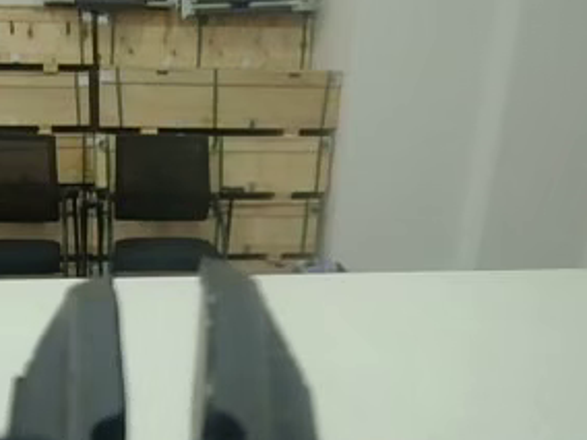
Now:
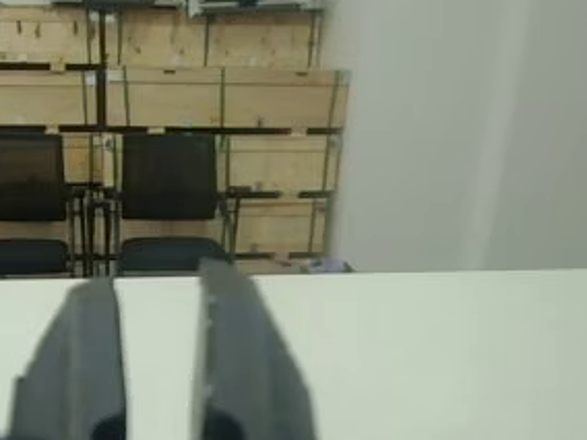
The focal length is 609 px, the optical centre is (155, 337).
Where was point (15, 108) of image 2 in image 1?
[8, 108]
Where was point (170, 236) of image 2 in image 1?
[163, 237]
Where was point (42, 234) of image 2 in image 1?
[35, 234]
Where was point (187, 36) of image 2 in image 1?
[179, 37]
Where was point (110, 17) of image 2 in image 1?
[103, 18]
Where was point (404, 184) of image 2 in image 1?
[396, 185]
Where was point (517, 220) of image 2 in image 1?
[508, 220]
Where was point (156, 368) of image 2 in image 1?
[152, 368]
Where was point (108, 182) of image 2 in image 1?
[101, 183]
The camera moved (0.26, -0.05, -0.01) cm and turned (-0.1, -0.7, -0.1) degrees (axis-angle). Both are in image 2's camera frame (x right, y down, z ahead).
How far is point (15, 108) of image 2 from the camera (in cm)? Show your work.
Same point in image 1: (8, 108)
Lens distortion: small
Without the rotation = (8, 108) rotated by (0.1, 0.7, 0.1) degrees = (16, 107)
Shift in x = 16 - 15 = 1 px, too small to triangulate
Estimated depth ≈ 310.2 cm
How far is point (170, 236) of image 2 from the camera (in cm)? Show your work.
Same point in image 1: (163, 237)
Lens distortion: small
Without the rotation = (163, 237) rotated by (0.1, 0.7, 0.1) degrees = (171, 236)
Shift in x = 171 - 170 = 1 px, too small to triangulate
Estimated depth ≈ 291.0 cm
